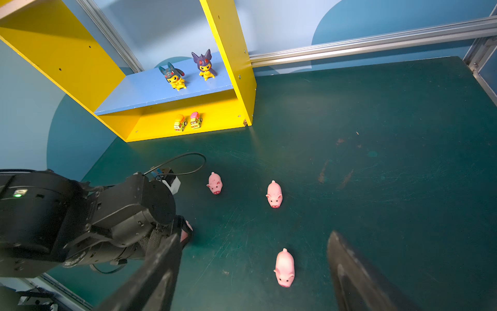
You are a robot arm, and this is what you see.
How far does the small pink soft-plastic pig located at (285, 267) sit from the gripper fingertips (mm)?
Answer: 248mm.
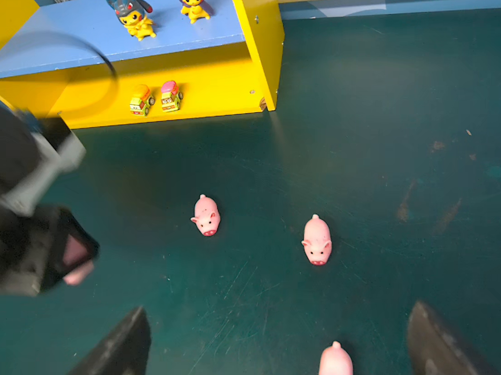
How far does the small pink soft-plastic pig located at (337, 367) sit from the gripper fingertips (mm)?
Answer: 239mm.
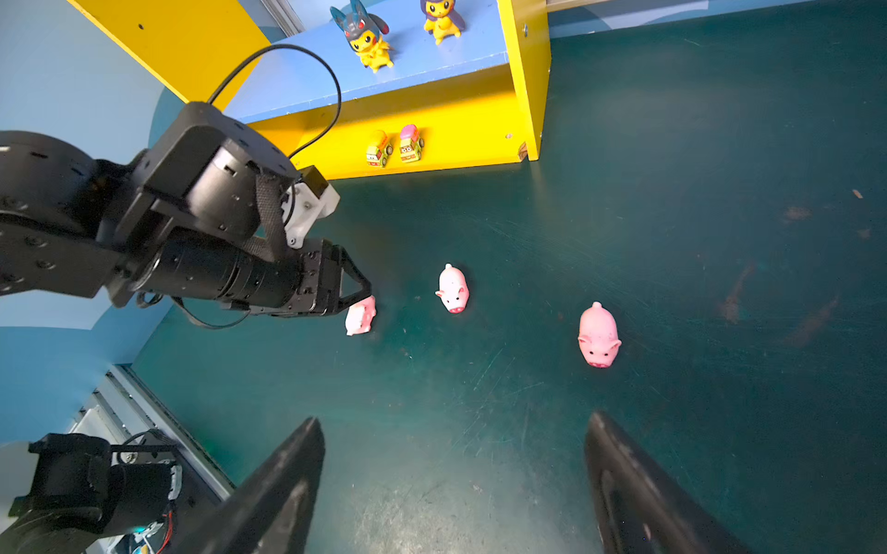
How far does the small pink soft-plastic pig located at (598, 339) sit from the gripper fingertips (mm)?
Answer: 222mm.
